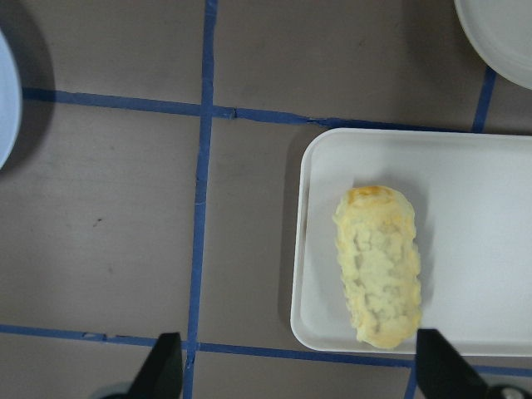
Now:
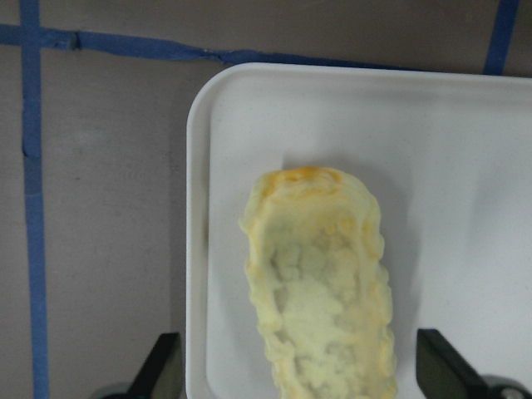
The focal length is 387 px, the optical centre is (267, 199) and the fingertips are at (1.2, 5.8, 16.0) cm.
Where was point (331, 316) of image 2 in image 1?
[386, 270]
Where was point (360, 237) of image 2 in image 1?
[404, 226]
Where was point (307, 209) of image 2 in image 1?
[374, 211]
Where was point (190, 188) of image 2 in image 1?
[300, 199]
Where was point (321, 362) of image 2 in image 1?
[380, 296]
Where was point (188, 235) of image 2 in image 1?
[298, 227]
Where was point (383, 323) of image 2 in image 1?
[415, 274]
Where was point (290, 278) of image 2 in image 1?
[364, 249]
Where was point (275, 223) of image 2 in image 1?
[356, 218]
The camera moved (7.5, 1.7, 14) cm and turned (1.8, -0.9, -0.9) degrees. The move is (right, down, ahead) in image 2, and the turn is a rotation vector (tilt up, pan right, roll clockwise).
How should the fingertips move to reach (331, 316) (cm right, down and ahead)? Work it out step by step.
Same point in image 1: (386, 270)
Lens distortion: small
Without the rotation = (386, 270) rotated by (-1.8, 0.9, 0.9) degrees = (392, 285)
Shift in x = 392 − 331 = 61 px
Pixels from centre = 392 − 267 = 125 px
Depth = (focal length × move right − pixels from centre × move ahead) / shift = (387 × 7.5 − 125 × 14) / 61 = (2902.5 − 1750) / 61 = 1152.5 / 61 = 18.9 cm
Right of the camera = (x − centre x) × depth / focal length = (331 − 267) × 18.9 / 387 = 3.1 cm
Down from the camera = (y − centre y) × depth / focal length = (316 − 199) × 18.9 / 387 = 5.7 cm
From the fingertips = (right, down, depth) − fingertips = (3.1, 5.7, 18.9) − (1.2, 5.8, 16.0) = (1.9, -0.1, 2.9) cm
Would closing now pinch that exact spot? no
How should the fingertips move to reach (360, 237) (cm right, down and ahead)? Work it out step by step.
Same point in image 1: (404, 226)
Lens distortion: small
Without the rotation = (404, 226) rotated by (-1.8, 0.9, 0.9) degrees = (411, 241)
Shift in x = 411 − 360 = 51 px
Pixels from centre = 411 − 267 = 144 px
Depth = (focal length × move right − pixels from centre × move ahead) / shift = (387 × 7.5 − 144 × 14) / 51 = (2902.5 − 2016) / 51 = 886.5 / 51 = 17.4 cm
Right of the camera = (x − centre x) × depth / focal length = (360 − 267) × 17.4 / 387 = 4.2 cm
Down from the camera = (y − centre y) × depth / focal length = (237 − 199) × 17.4 / 387 = 1.7 cm
From the fingertips = (right, down, depth) − fingertips = (4.2, 1.7, 17.4) − (1.2, 5.8, 16.0) = (3.0, -4.1, 1.4) cm
Would closing now pinch that exact spot? no
